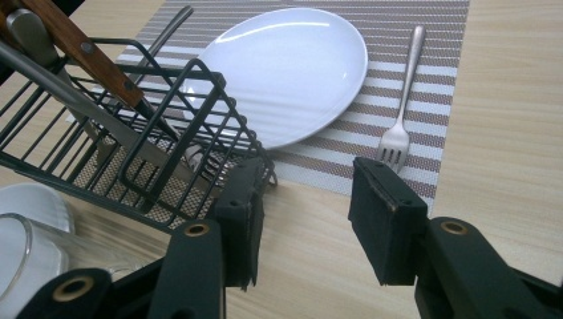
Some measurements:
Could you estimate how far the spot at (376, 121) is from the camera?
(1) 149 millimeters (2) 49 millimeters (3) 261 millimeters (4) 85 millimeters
(3) 261 millimeters
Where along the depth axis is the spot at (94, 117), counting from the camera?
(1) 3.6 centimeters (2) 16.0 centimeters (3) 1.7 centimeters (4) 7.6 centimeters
(2) 16.0 centimeters
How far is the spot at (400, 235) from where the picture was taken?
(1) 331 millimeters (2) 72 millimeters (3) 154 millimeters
(2) 72 millimeters
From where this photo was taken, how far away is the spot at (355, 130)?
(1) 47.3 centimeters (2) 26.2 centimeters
(2) 26.2 centimeters
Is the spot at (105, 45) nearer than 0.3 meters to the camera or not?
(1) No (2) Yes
(1) No
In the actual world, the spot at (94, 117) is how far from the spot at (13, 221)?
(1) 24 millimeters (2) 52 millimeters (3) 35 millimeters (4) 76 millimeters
(4) 76 millimeters
